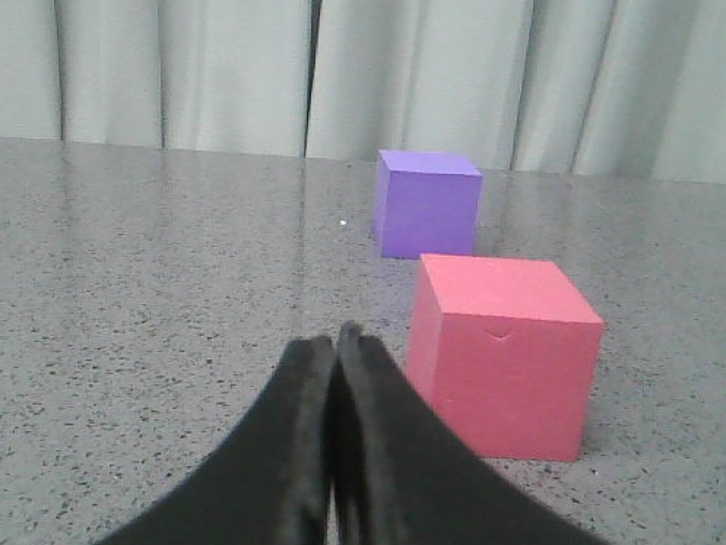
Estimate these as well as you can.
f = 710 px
Taking 170 mm as the threshold, is the spot at pixel (66, 342) beyond it from the camera? Answer in JSON.
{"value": true}
How long would a straight line from the spot at pixel (427, 70) to the spot at pixel (177, 531) be? Give it in mm. Answer in JSON.
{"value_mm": 669}
Compute the depth of the spot at pixel (104, 111) in camera coordinates. Give it in mm. Answer in JSON.
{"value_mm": 688}
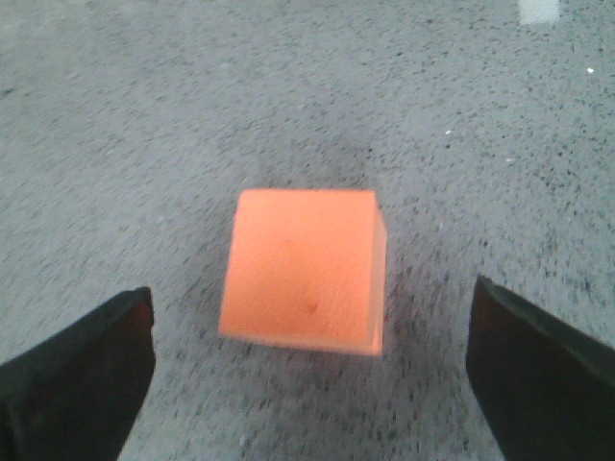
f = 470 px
Taking 500 mm as the threshold, is the spot at pixel (466, 71) beyond it from the camera? Answer in JSON.
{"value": false}
How long would a straight line from the spot at pixel (192, 225) to the spot at pixel (50, 27) be? Give it in mm. Answer in JSON.
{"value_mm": 219}
Compute the depth of the spot at pixel (204, 189) in camera coordinates. Give it in mm. Answer in JSON.
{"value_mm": 282}
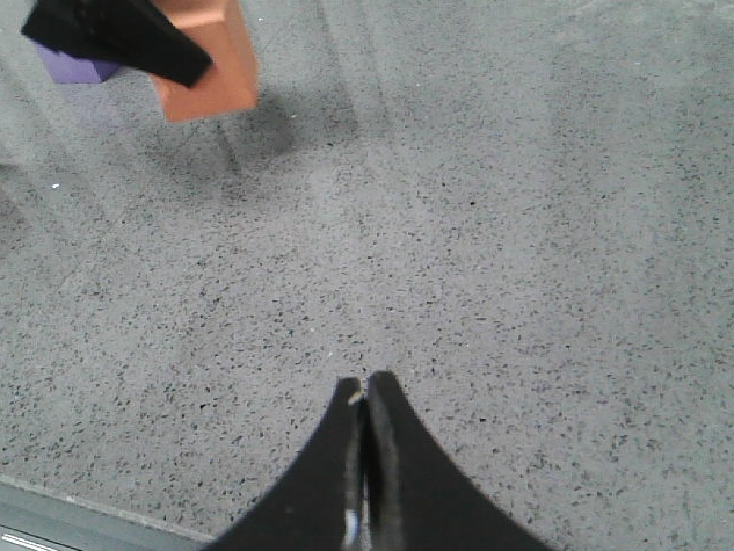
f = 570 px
Taking 820 mm as the threshold, is the spot at pixel (274, 31) beyond it from the camera? Answer in JSON.
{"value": false}
How long would a straight line from the spot at pixel (466, 274) to the spot at pixel (186, 440) be? Give it in mm. Answer in JSON.
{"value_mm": 161}
Compute the depth of the spot at pixel (660, 378) in camera coordinates. Give it in mm. Answer in JSON.
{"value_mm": 247}
